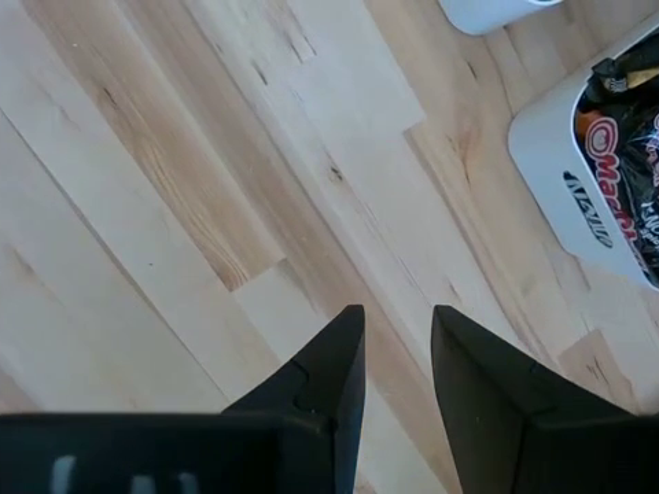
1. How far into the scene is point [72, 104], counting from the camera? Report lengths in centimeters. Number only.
26.6
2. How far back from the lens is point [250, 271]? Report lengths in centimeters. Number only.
29.8
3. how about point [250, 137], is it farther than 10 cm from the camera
yes
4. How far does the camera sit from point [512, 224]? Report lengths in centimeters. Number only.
32.3
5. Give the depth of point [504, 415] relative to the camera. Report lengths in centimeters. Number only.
6.2
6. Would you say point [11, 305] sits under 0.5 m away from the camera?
yes
